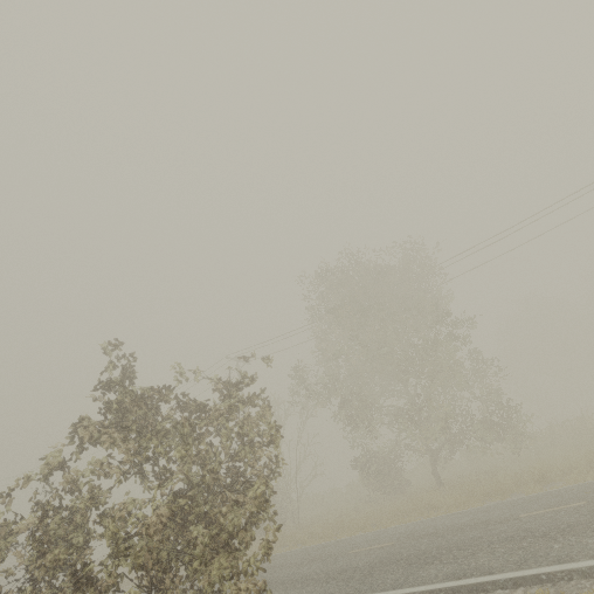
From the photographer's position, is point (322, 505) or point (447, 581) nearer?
point (447, 581)

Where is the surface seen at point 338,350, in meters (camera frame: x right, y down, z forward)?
(2.30, 2.92, 20.78)

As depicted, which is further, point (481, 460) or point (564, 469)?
point (481, 460)

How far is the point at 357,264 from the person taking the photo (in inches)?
808

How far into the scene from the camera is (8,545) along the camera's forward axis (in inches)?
265

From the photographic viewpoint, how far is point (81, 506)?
688 centimetres

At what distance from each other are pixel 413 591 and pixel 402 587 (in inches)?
14.1

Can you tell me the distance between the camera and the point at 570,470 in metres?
14.5

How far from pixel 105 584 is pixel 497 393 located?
69.7ft

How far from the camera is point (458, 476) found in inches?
901

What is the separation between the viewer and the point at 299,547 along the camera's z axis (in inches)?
684

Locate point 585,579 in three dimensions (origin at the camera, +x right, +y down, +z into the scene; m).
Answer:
(4.34, 4.24, 5.79)

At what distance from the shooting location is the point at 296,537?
19.1m

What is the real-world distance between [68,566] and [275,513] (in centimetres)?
393

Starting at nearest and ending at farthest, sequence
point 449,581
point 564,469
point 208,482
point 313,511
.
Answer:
point 449,581 < point 208,482 < point 564,469 < point 313,511

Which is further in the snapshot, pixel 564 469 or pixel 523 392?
pixel 523 392

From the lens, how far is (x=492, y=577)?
664cm

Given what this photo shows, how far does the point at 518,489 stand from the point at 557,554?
937 centimetres

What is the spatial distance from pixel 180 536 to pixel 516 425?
18.2 meters

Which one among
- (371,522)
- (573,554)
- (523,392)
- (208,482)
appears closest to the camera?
(573,554)

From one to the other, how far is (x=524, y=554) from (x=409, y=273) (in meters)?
17.0

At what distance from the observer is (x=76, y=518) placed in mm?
7014
